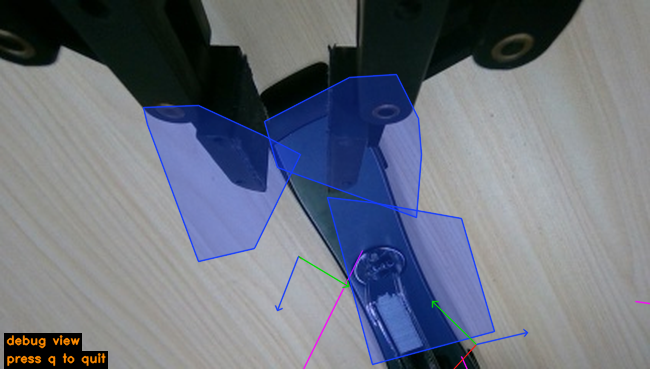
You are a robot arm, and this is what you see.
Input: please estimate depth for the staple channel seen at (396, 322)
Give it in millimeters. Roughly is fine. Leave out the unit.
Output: 159
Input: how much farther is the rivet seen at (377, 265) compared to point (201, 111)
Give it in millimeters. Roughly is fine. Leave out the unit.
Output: 105
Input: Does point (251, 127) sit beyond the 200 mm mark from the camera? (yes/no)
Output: no
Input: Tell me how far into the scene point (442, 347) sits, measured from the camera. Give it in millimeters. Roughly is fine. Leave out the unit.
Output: 191
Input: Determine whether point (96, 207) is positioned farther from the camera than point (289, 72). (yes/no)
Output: yes
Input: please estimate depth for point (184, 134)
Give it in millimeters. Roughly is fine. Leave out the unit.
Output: 183
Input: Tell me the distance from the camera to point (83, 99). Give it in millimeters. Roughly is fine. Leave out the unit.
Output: 181
